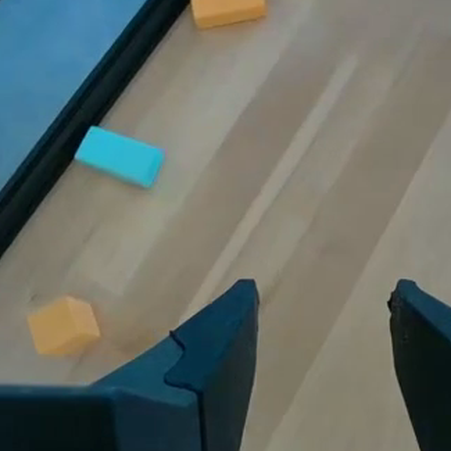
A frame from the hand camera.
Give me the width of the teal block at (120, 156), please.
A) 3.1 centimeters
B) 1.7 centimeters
A) 3.1 centimeters
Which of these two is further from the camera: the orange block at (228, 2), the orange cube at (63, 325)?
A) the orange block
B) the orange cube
A) the orange block
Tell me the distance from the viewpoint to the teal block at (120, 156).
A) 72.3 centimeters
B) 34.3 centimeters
B) 34.3 centimeters
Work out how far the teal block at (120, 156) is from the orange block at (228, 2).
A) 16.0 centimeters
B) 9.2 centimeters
A) 16.0 centimeters
